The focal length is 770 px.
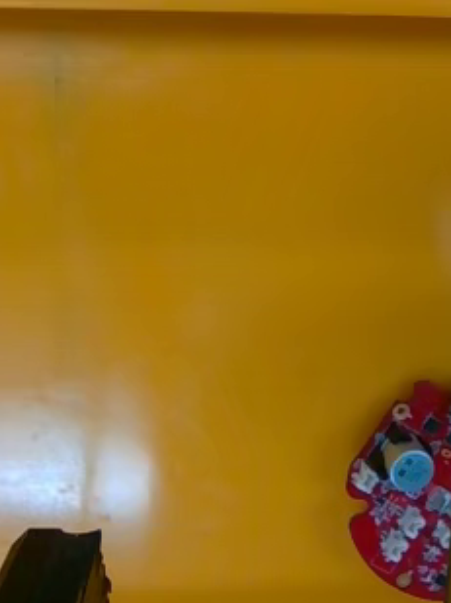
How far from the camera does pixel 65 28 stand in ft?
0.757

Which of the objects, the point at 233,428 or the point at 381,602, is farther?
the point at 381,602

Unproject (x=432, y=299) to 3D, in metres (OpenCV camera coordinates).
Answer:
(0.073, -0.001, 0.271)

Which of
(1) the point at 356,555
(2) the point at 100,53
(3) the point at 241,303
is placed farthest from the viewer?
(1) the point at 356,555

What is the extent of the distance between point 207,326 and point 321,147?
0.075 meters

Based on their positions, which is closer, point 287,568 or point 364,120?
point 364,120

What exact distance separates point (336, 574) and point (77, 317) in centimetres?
15.0

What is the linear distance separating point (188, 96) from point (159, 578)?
0.631ft

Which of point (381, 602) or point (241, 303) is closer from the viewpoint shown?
point (241, 303)

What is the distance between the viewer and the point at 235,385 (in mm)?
285

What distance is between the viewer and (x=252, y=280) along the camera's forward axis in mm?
267

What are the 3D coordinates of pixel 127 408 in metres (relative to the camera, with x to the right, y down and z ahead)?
(-0.035, 0.038, 0.289)

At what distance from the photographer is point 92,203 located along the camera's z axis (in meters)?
0.256

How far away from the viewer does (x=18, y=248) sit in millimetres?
263

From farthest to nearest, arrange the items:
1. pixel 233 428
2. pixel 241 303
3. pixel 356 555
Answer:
pixel 356 555 → pixel 233 428 → pixel 241 303

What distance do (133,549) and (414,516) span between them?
10.9cm

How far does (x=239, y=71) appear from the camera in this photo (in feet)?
0.774

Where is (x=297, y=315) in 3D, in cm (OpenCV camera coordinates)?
(2.6, 0.4, 27.3)

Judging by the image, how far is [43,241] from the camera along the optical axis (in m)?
0.261

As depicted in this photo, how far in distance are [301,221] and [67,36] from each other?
0.096 m

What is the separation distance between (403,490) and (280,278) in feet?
0.277

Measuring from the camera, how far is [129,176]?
25.1 cm

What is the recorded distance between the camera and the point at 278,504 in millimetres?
308
